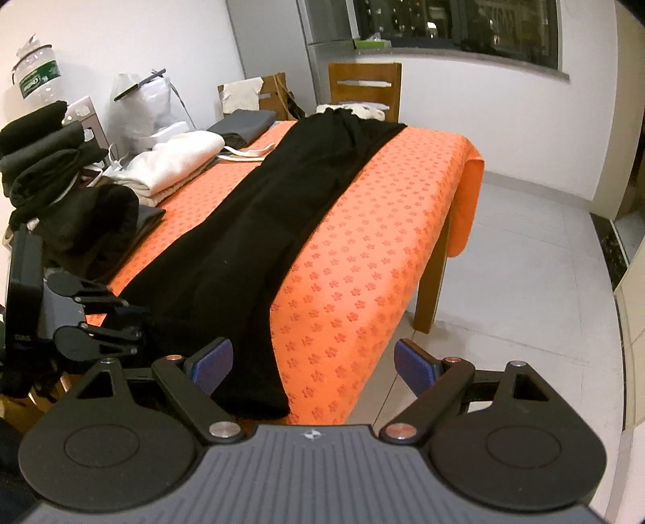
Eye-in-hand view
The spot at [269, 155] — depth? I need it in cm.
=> 64.8 cm
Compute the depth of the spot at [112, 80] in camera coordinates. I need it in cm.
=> 92.0 cm
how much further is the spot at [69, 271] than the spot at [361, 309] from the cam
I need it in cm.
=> 5.5 cm
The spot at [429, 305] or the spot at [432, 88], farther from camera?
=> the spot at [432, 88]
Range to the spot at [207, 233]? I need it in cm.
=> 45.6 cm
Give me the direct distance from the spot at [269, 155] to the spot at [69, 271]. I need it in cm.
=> 48.6 cm
